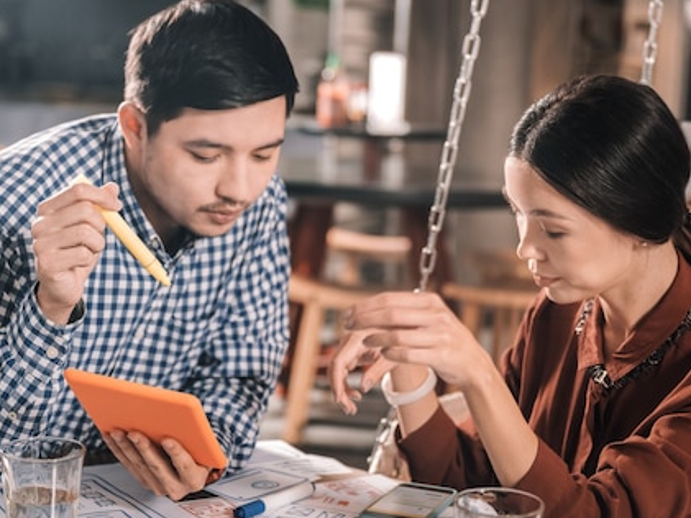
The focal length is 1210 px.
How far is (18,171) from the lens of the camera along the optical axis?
199cm

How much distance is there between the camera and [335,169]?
5.58 m

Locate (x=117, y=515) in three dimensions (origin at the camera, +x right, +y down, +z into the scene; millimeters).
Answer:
(-302, 340, 1595)

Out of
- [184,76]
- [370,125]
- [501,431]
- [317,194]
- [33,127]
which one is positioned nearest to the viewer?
[501,431]

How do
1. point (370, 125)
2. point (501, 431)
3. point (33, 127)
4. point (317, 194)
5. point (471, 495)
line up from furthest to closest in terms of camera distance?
point (33, 127) → point (370, 125) → point (317, 194) → point (501, 431) → point (471, 495)

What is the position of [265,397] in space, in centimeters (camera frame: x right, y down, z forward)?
(-14, 24, 212)

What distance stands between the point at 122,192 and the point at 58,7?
12.3 metres

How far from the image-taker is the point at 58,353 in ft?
5.77

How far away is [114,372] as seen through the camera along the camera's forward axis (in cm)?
205

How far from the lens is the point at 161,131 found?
6.21 ft

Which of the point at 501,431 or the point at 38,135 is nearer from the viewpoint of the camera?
the point at 501,431

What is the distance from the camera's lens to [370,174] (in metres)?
5.36

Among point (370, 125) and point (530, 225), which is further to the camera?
point (370, 125)

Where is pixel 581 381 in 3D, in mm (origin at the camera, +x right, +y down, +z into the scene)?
(368, 191, 1900)

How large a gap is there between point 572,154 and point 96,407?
0.73 metres

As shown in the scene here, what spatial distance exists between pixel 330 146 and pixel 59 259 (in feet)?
23.2

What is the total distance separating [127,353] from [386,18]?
23.1 ft

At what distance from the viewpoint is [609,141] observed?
5.51 ft

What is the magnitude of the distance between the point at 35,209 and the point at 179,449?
0.58 metres

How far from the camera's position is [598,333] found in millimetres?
1881

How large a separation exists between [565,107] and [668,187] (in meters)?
0.18

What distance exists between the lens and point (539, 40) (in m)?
13.1

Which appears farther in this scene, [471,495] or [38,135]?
[38,135]
